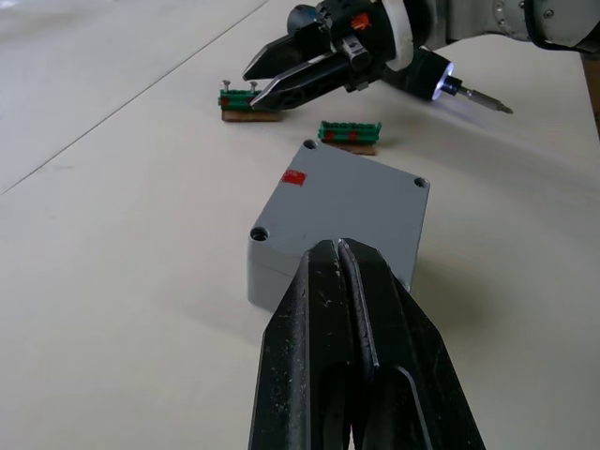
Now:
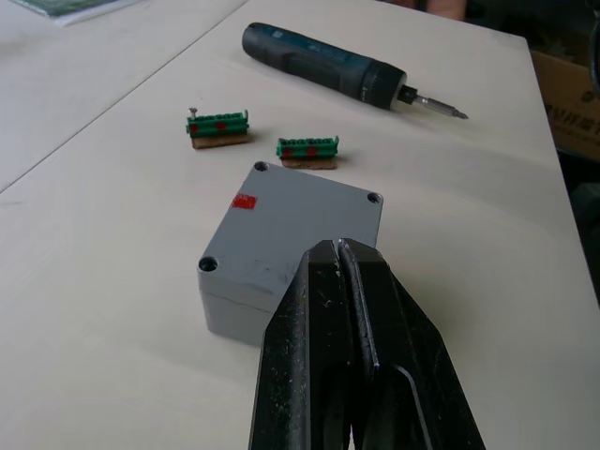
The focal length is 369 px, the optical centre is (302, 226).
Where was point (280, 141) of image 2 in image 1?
[323, 123]
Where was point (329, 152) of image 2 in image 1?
[370, 138]
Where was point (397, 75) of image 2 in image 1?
[443, 65]
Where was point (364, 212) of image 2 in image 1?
[410, 196]
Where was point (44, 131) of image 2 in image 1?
[95, 101]
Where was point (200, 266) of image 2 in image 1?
[251, 235]
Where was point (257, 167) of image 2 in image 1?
[305, 144]
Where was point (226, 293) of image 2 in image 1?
[274, 264]
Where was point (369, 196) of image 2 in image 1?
[416, 181]
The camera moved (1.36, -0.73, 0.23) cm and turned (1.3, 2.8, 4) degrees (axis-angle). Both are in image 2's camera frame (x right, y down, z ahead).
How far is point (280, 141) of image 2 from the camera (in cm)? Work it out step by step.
Match in image 1: (323, 123)
Lens distortion: small
Without the rotation = (323, 123) rotated by (-1.3, -2.8, -4) degrees = (298, 131)
Parallax in x = 298 - 280 = 18 px
Pixels from centre = 298 - 302 = -4 px
Depth = (focal length · move right - pixels from centre · move ahead) / parallax = (369 · 1.36 - (-4) · 0.23) / 18 = (501.84 - (-0.92)) / 18 = 502.76 / 18 = 27.9 cm
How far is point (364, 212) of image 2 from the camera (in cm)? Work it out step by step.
Match in image 1: (410, 196)
Lens distortion: small
Without the rotation = (410, 196) rotated by (-1.3, -2.8, -4) degrees = (389, 198)
Parallax in x = 389 - 364 = 25 px
Pixels from centre = 389 - 302 = 87 px
Depth = (focal length · move right - pixels from centre · move ahead) / parallax = (369 · 1.36 - 87 · 0.23) / 25 = (501.84 - 20.01) / 25 = 481.83 / 25 = 19.3 cm
